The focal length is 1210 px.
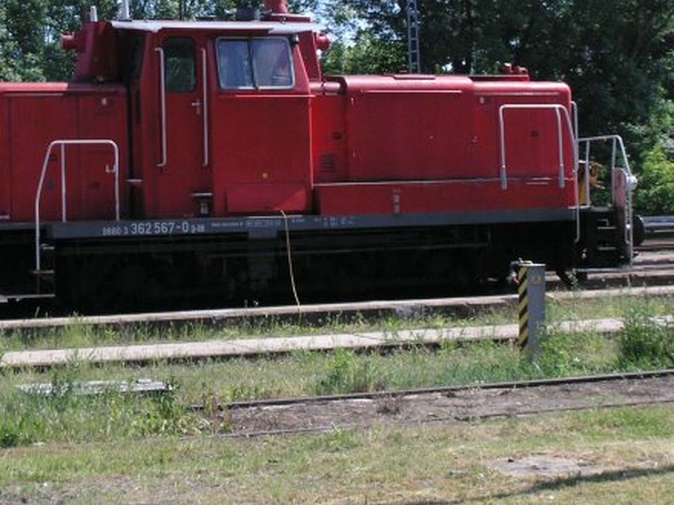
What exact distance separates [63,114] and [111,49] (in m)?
1.12

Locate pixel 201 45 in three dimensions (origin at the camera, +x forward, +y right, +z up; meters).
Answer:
(14.53, -1.64, 2.53)

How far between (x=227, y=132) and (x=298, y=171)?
1.09 m

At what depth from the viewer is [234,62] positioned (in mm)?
14714

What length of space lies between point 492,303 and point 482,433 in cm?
674

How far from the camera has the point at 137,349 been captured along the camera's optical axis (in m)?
11.7

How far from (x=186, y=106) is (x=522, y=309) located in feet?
16.9

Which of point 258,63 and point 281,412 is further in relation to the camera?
point 258,63

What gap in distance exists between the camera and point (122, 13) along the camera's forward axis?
15263 mm

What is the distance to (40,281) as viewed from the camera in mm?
14218

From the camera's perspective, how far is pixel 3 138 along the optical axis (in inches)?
569

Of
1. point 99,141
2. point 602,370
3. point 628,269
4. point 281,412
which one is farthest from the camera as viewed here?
point 628,269

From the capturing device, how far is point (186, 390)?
383 inches

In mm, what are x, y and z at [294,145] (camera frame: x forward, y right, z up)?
(15247, -546, 1360)

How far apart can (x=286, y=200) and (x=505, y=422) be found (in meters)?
7.29

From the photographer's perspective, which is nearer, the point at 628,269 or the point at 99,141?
the point at 99,141

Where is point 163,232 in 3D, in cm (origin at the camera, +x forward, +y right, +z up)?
(1447, -209, 24)

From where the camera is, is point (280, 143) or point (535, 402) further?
point (280, 143)

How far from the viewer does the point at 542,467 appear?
7031 mm

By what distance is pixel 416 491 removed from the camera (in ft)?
21.2

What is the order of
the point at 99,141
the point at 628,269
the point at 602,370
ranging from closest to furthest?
the point at 602,370 < the point at 99,141 < the point at 628,269

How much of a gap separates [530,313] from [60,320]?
5091 millimetres

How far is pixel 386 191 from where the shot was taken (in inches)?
625
